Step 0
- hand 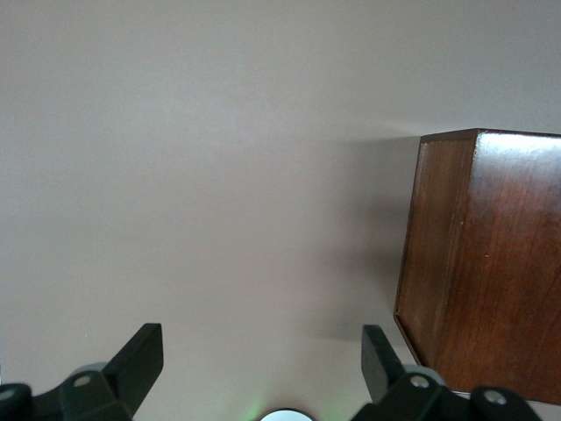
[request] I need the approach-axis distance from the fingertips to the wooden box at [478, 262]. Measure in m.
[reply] 0.254m
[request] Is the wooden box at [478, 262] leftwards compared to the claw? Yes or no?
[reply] no
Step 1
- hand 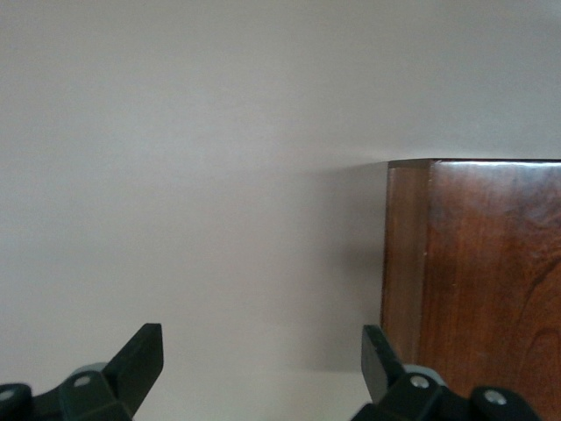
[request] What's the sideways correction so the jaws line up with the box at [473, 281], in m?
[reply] right by 0.240m
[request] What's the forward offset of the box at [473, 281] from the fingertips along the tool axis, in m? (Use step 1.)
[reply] 0.242m
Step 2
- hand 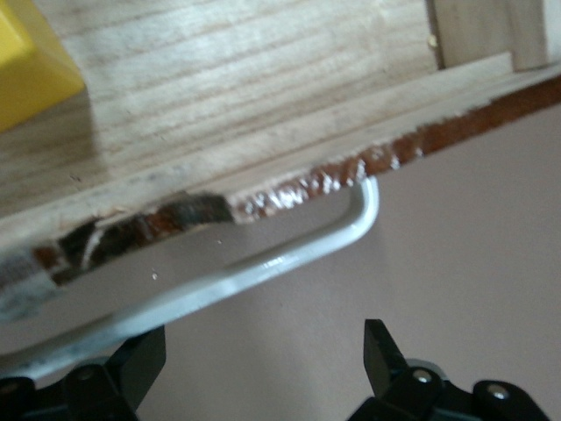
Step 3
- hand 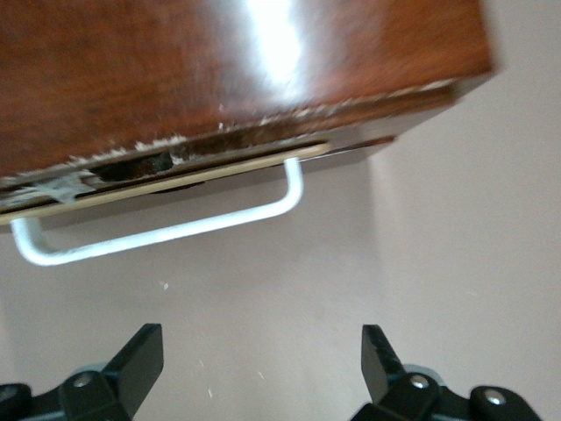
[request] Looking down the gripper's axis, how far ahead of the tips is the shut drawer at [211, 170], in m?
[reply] 0.029m
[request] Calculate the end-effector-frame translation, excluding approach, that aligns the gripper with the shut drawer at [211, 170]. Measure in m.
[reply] left by 0.029m; up by 0.084m
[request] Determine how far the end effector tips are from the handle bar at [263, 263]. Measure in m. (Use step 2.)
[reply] 0.049m
